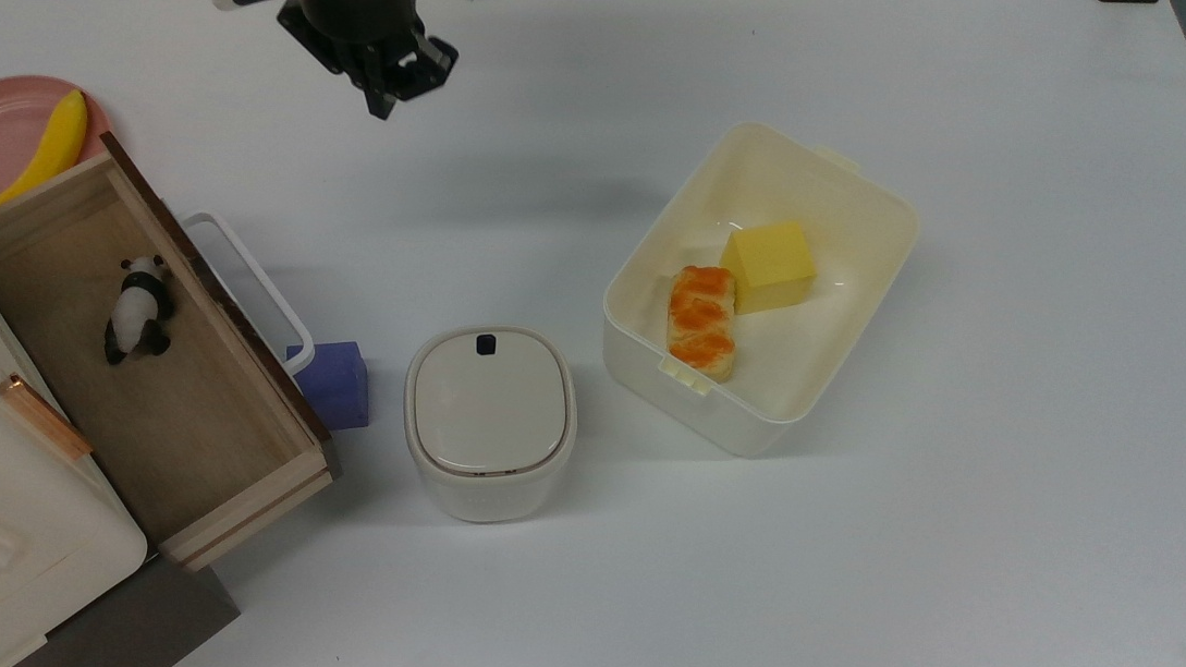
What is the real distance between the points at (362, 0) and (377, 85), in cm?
12.3
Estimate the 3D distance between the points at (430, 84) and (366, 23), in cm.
7.8
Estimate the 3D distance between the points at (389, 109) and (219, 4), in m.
0.202
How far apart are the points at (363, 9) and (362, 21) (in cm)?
1.1
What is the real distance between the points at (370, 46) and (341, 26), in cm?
4.3
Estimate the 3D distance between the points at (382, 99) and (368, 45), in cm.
8.4
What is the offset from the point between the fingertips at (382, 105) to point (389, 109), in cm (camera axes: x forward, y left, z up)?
-1.3, -0.7, -0.6
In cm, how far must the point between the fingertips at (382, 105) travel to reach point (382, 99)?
2.5
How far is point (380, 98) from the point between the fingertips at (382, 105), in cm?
2.8
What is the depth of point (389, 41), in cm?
63.4
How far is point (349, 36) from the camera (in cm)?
60.0
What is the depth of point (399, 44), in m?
0.631
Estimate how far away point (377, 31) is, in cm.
59.9
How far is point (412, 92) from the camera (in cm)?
68.0
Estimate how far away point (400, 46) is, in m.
0.633
